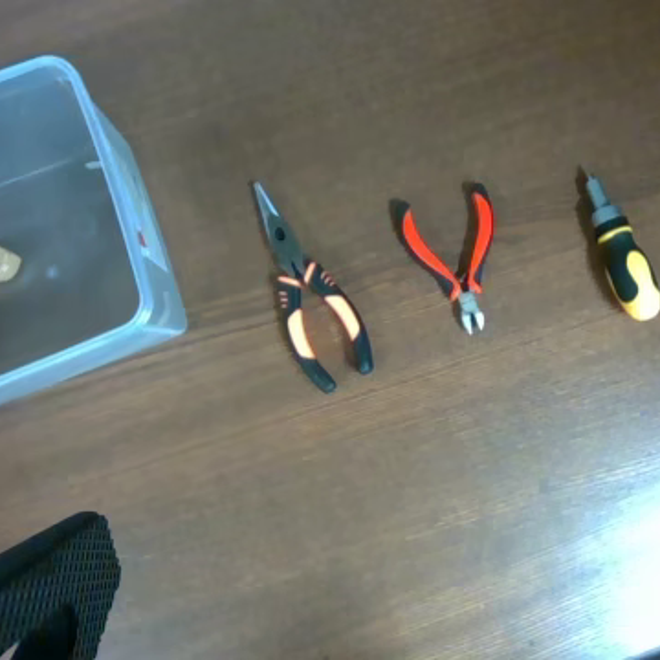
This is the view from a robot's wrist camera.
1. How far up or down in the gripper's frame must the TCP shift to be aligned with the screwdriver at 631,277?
down: 0.072 metres
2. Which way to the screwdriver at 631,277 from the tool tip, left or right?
right
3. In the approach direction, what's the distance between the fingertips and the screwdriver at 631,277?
0.331 metres
